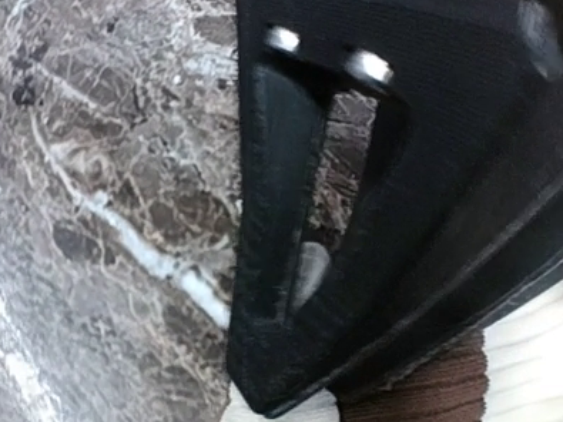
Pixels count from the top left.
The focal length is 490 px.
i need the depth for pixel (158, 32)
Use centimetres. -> 15.3 cm
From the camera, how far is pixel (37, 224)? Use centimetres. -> 11.9 cm
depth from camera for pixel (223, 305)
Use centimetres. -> 11.7 cm
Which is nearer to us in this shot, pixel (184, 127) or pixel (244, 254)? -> pixel (244, 254)
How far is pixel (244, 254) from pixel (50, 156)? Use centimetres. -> 7.9 cm
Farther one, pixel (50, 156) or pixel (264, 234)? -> pixel (50, 156)
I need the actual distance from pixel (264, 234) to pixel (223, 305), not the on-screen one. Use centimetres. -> 4.1 cm
